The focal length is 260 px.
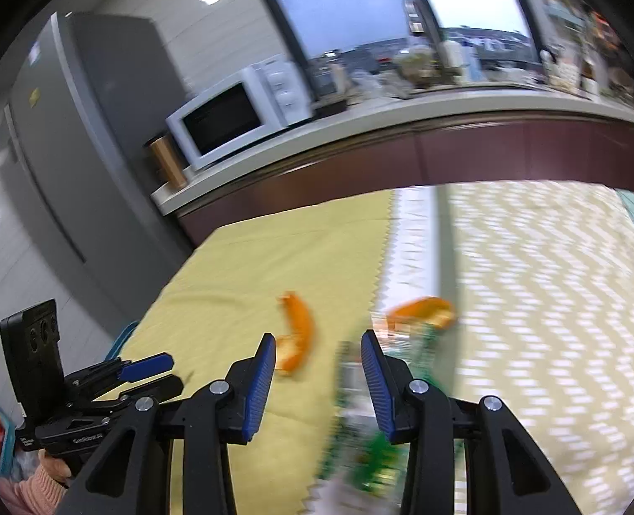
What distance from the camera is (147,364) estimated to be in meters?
0.185

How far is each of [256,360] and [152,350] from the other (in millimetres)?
274

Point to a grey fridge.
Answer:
(65, 134)

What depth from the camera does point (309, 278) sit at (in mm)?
273

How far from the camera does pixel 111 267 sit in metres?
0.753

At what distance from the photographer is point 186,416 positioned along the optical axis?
5.7 cm

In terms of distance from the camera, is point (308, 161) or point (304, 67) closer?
point (308, 161)

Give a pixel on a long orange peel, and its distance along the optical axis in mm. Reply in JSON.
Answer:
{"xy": [299, 326], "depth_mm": 204}

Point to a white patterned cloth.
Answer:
(545, 301)

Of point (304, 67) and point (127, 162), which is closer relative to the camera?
point (127, 162)

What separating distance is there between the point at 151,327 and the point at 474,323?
402 millimetres

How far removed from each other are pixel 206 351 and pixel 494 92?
33.53 inches

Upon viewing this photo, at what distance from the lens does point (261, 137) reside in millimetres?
749

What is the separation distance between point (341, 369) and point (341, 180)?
54.0 cm

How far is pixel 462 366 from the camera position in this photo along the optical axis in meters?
0.141

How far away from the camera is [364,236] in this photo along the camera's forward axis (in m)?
0.293

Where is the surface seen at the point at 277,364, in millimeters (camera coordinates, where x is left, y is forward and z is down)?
(30, 181, 81)

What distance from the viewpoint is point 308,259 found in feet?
0.975

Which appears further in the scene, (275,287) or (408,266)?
(275,287)

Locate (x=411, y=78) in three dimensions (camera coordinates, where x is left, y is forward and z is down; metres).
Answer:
(-0.378, 0.804, -0.735)
